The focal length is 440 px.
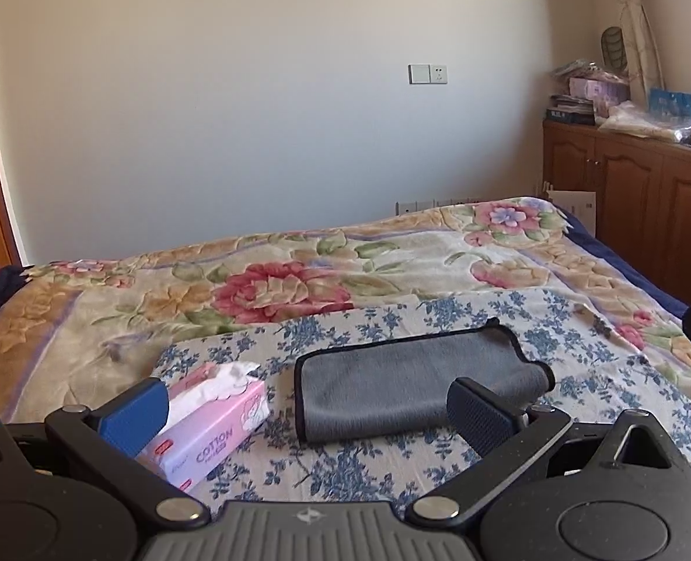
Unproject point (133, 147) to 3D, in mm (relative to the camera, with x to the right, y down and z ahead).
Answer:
(-872, -560, 1598)

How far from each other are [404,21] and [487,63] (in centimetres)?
42.2

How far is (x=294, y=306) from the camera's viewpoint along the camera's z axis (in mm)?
782

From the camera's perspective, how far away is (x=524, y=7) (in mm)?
1619

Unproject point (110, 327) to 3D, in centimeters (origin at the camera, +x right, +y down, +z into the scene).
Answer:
(-43.7, 8.9, 72.5)

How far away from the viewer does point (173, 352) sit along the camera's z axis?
627 millimetres

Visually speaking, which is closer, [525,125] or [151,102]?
[151,102]

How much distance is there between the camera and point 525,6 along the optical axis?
161.5cm

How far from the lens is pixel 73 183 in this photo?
62.84 inches

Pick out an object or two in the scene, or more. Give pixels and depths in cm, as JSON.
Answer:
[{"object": "floral blanket", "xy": [282, 279], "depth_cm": 89.5}, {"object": "pink tissue box", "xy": [213, 422], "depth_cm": 39.5}, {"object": "blue-flowered cloth", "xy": [481, 319], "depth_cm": 66.4}, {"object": "grey towel", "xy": [399, 381], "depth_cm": 51.9}]

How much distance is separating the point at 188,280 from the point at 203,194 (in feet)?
3.057

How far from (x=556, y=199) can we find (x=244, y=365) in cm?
167.6

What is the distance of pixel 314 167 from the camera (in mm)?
1780

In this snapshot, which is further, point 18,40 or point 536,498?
point 18,40

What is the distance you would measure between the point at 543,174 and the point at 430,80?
735mm

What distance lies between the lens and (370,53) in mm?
1625

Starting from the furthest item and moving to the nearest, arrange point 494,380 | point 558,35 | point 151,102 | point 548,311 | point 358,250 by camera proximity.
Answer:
point 558,35
point 151,102
point 358,250
point 548,311
point 494,380

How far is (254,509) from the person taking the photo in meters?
0.060
